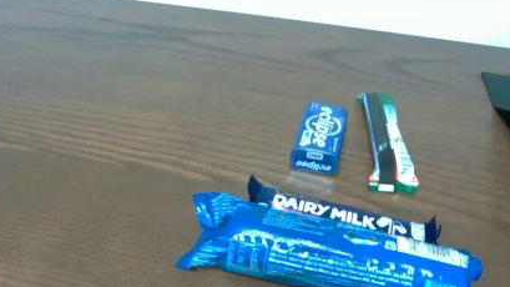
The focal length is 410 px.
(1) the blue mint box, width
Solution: ~3.8 cm
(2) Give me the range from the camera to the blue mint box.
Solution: ~33.8 cm
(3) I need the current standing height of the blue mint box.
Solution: ~2.7 cm
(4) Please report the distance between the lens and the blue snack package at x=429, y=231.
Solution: ~27.8 cm
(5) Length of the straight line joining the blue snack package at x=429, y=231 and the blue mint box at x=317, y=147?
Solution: ~11.2 cm
